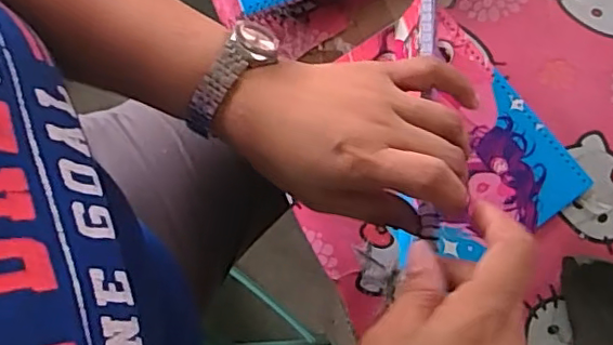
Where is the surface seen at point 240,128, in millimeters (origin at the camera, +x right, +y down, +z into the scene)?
(-33, -23, 326)

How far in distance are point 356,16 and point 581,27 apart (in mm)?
186

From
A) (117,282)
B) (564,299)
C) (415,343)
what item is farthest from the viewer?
(564,299)

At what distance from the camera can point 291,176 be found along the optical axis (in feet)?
1.05

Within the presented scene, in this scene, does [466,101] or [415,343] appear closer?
[415,343]

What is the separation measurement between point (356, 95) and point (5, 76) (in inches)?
6.18

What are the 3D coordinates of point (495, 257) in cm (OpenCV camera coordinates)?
(7.9, 3.6, 25.5)

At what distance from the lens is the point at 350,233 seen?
46.8cm

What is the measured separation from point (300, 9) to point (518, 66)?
0.18 m

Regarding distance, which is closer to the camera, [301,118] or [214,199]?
[301,118]

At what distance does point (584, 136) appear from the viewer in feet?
1.53

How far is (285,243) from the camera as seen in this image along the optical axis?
3.920 ft

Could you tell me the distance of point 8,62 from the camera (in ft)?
0.93

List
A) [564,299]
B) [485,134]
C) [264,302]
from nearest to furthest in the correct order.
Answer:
[564,299] < [485,134] < [264,302]

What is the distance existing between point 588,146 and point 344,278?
0.21 metres

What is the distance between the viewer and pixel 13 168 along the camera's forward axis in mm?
265

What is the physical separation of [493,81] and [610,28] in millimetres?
112

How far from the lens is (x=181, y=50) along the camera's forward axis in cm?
33.5

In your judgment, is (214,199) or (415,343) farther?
(214,199)

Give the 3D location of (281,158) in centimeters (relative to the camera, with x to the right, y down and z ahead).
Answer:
(-1.2, -0.7, 31.8)

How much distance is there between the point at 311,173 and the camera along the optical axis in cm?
31.3

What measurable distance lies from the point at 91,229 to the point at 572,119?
1.178 ft

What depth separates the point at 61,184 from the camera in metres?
0.28
